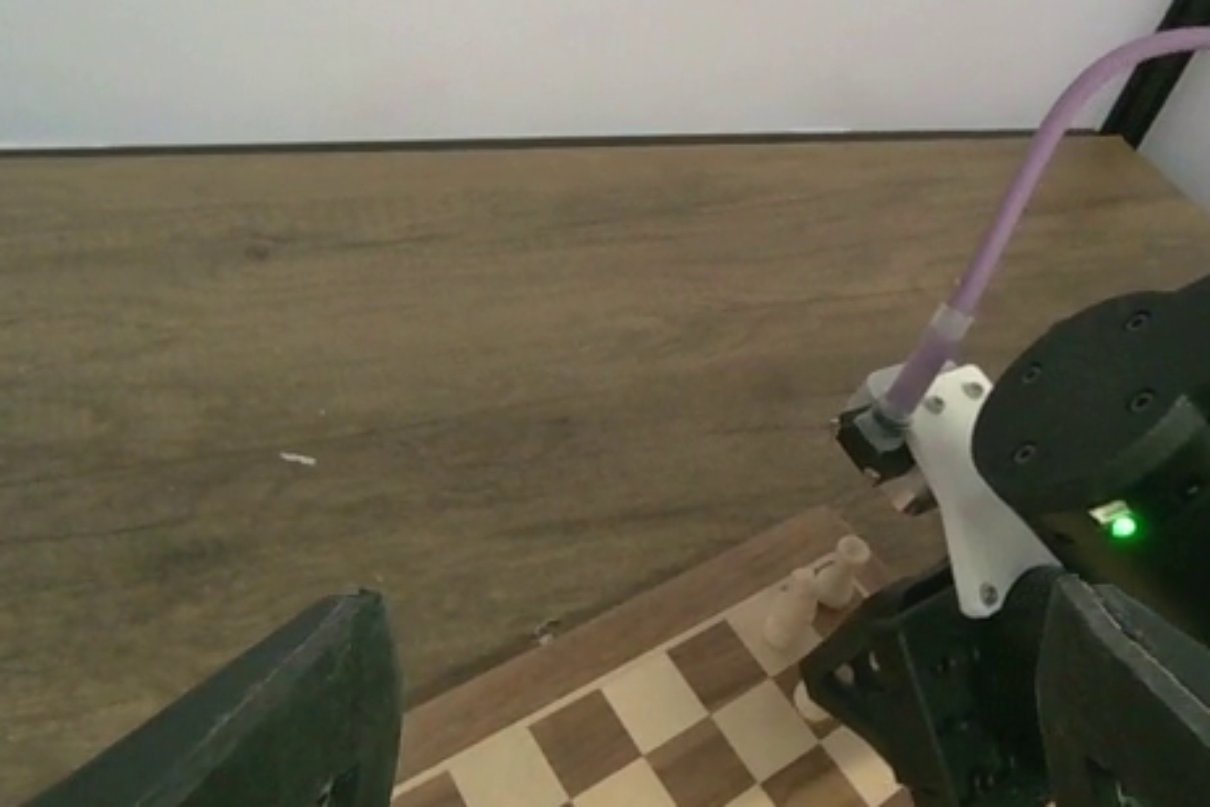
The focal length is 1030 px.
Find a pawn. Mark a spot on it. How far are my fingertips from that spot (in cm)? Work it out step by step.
Where the fingertips would meet: pixel (721, 650), depth ~ 9.5 cm
Pawn: pixel (836, 582), depth ~ 42.7 cm
Ahead = object depth - fingertip depth = 42.7 - 9.5 = 33.2 cm
Right of the fingertips ~ 5.0 cm
Down from the fingertips ~ 9.3 cm
Total distance = sqrt(ahead**2 + right**2 + down**2) = sqrt(33.2**2 + 5.0**2 + 9.3**2) = 34.8 cm
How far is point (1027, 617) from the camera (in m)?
0.278
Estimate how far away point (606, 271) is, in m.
0.608
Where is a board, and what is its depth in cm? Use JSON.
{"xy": [637, 758], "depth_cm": 36.5}
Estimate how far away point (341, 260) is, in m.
0.560
